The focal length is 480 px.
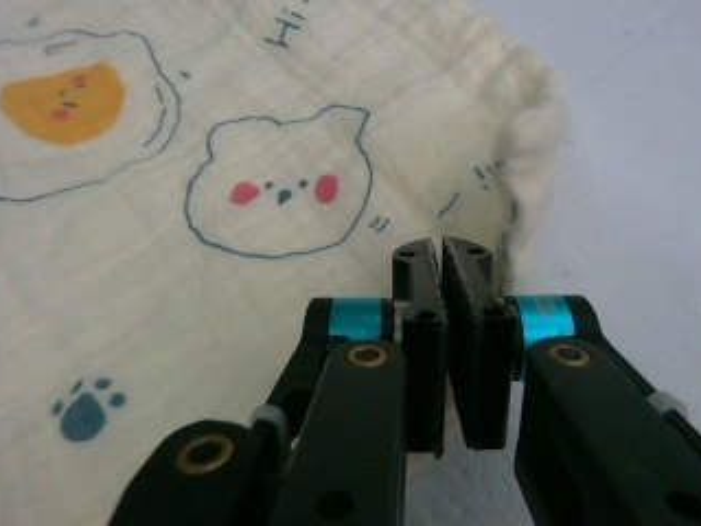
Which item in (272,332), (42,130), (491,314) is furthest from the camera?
(42,130)

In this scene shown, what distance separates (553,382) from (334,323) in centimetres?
3.6

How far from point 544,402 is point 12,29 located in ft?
0.715

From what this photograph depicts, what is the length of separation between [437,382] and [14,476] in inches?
3.94

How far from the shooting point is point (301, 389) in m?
0.072

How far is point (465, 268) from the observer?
3.40 inches

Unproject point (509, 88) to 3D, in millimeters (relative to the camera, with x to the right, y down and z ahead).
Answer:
(47, -51, 136)

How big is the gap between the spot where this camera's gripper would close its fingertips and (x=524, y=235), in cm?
2.9

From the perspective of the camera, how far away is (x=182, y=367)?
11.6cm

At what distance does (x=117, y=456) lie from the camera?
0.110 meters

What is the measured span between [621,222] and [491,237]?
0.107ft

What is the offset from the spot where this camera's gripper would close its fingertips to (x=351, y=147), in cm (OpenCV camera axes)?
(-1.7, -3.9, 2.4)

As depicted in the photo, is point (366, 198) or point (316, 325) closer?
point (316, 325)

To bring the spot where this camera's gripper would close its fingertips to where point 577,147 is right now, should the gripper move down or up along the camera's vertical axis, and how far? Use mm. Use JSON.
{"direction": "up", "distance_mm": 38}

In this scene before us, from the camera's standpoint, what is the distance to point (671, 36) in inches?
5.30

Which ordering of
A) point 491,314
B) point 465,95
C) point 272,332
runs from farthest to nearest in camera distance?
point 465,95
point 272,332
point 491,314

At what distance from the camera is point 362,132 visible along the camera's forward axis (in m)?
0.137

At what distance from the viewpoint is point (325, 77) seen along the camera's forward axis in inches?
5.85

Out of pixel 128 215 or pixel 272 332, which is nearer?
pixel 272 332

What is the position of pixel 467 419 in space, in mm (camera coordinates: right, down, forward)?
(20, 27, 80)

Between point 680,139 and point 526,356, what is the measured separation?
0.304 ft

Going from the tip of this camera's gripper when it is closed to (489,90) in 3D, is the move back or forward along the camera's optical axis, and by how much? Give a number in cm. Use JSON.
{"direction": "forward", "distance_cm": 2.5}

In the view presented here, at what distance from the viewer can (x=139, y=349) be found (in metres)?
0.120

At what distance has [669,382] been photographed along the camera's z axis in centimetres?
9.7

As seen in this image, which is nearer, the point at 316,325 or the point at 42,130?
the point at 316,325

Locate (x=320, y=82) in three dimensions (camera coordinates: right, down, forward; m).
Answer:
(-0.009, -0.056, 0.148)

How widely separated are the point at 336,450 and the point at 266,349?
6.5 cm
